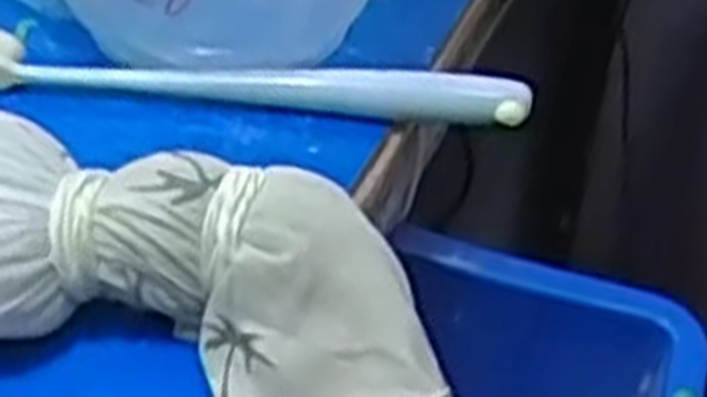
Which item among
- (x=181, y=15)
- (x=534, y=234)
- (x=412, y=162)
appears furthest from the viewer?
(x=534, y=234)

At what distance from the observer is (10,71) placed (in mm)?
426

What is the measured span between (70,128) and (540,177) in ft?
2.82

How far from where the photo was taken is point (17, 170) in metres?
0.34

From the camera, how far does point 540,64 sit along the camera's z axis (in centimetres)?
104.1

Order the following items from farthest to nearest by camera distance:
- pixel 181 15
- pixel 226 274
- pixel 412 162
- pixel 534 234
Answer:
pixel 534 234
pixel 412 162
pixel 181 15
pixel 226 274

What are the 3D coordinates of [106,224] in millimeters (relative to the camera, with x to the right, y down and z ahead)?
(-60, 6, 333)

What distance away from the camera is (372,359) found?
1.112ft

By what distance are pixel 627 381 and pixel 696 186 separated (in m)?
0.87

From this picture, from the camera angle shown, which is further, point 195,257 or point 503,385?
point 503,385

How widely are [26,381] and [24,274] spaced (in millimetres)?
31

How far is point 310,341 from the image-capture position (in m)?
0.34

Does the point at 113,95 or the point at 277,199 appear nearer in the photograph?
the point at 277,199

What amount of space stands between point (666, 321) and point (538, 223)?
0.88 meters

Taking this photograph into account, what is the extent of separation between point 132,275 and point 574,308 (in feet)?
0.62

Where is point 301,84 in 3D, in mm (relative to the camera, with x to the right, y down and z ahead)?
(-16, -36, 430)

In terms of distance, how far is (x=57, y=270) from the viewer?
0.33 m

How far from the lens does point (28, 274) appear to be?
0.33 m

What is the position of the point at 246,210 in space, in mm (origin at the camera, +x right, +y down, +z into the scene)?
(-26, 3, 336)

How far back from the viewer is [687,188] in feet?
4.32

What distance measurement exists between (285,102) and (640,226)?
99.2 centimetres

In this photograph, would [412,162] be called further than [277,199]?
Yes

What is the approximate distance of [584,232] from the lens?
1.37m
